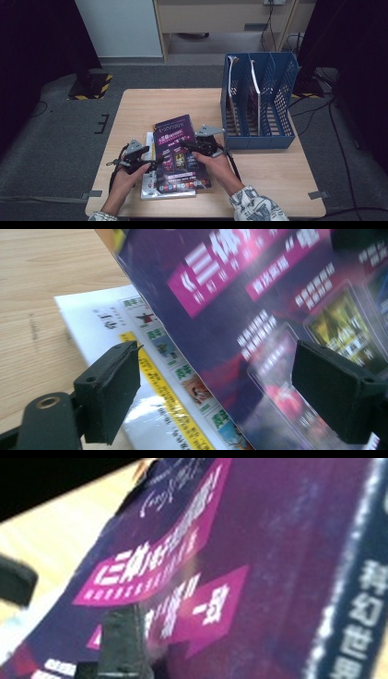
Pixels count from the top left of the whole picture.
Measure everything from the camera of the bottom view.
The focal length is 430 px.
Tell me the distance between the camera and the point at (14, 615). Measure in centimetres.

25.1 cm.

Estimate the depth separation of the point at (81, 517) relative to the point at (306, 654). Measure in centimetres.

33.1 cm.

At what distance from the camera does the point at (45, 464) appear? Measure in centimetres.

135.6 cm.

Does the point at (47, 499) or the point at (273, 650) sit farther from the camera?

The point at (47, 499).

